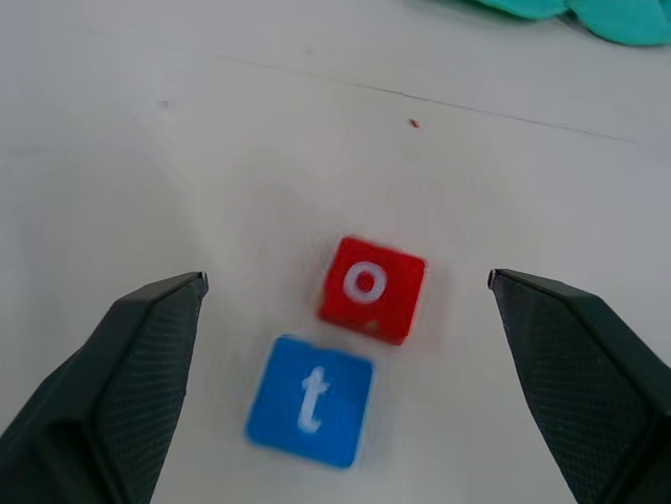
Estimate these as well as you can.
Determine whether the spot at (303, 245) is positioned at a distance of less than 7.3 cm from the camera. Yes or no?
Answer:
no
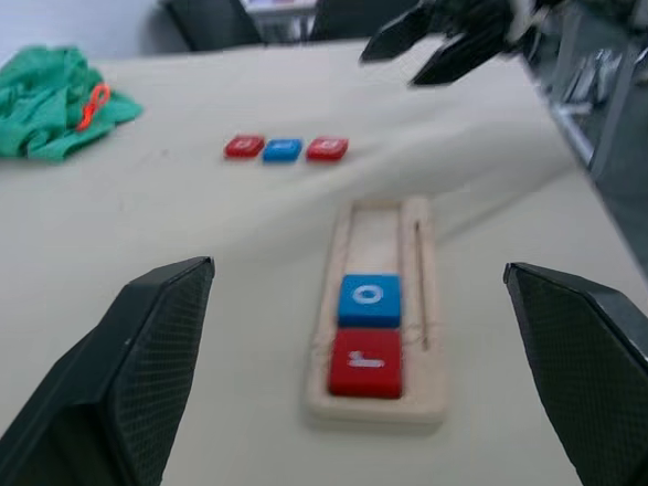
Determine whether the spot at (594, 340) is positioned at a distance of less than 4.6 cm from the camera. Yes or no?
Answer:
no
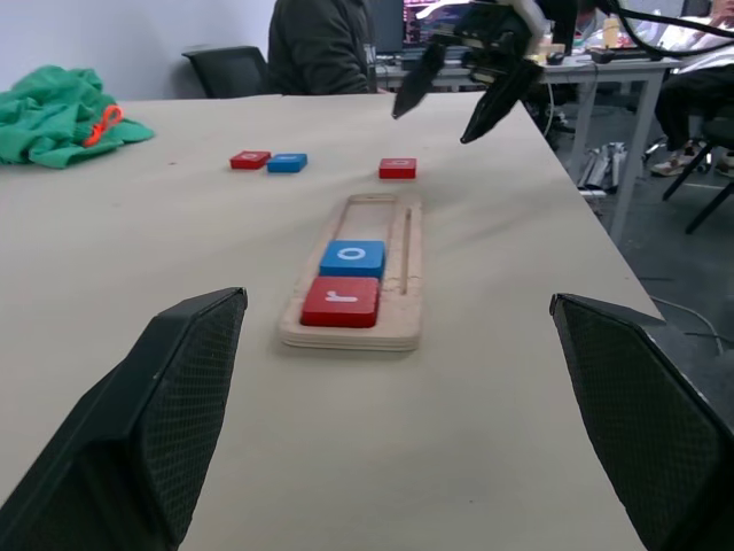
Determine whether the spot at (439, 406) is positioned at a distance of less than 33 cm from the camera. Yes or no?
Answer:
yes
